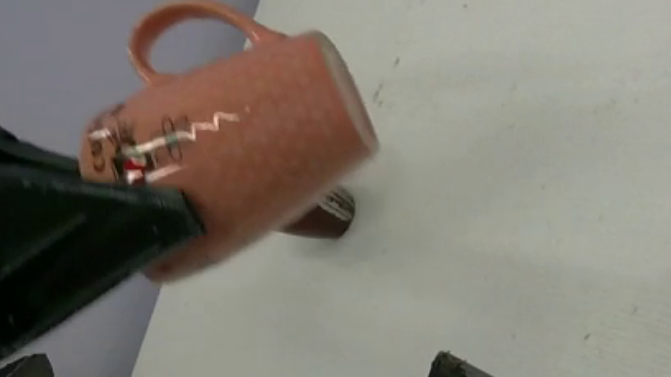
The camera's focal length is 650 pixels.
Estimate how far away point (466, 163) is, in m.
0.442
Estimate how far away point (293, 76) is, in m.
0.195
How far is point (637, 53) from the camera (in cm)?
35.8
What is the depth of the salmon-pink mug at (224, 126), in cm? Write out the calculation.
True span ≈ 9.0 cm
Edge pixels: (81, 166), (357, 90)
Span in the image = sqrt((357 - 81)^2 + (166 - 90)^2) = 286 px
Depth = focal length * true span / span in the image = 650 * 9.0 / 286 = 20.5 cm
